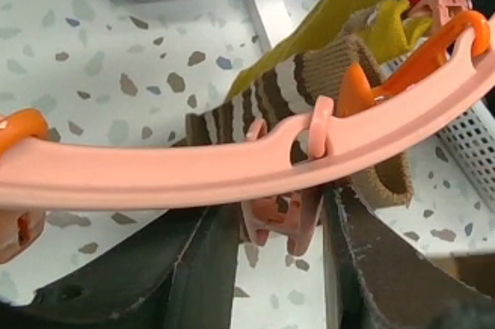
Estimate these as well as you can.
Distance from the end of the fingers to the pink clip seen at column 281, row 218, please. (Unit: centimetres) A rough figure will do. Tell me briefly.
About 1 cm straight-line.
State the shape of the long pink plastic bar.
A curved arc
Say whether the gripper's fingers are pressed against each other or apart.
The fingers are apart, with a gap between them.
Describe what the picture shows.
Dark gripper fingers are around a pink clip on a curved pink plastic hanger, with a striped knitted item and yellow-green fabric behind it on a speckled surface.
